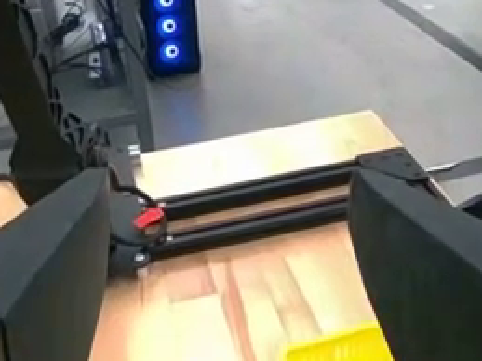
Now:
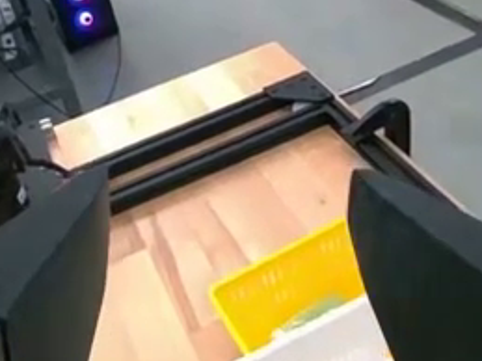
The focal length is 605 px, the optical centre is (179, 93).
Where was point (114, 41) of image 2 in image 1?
[195, 78]
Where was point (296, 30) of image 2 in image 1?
[380, 99]
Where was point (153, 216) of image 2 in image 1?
[228, 263]
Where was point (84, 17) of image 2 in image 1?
[170, 49]
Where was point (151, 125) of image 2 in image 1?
[236, 171]
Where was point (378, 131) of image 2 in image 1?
hidden
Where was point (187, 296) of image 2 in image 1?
[252, 352]
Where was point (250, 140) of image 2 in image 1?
[336, 206]
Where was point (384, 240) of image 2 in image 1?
on the gripper
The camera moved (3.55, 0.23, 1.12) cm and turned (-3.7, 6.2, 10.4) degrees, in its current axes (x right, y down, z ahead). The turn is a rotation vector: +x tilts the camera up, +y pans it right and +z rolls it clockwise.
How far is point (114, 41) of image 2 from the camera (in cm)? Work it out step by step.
In image 1: (195, 78)
Lens distortion: small
With the camera's turn undone = (195, 78) rotated by (3.7, -6.2, -10.4) degrees = (123, 42)
Disparity in x = 123 - 114 = 9 px, too small to triangulate
Depth ≈ 256.8 cm
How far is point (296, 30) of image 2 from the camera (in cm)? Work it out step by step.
In image 1: (380, 99)
Lens distortion: small
With the camera's turn undone = (380, 99) rotated by (3.7, -6.2, -10.4) degrees = (305, 31)
Disparity in x = 305 - 296 = 9 px, too small to triangulate
Depth ≈ 238.4 cm
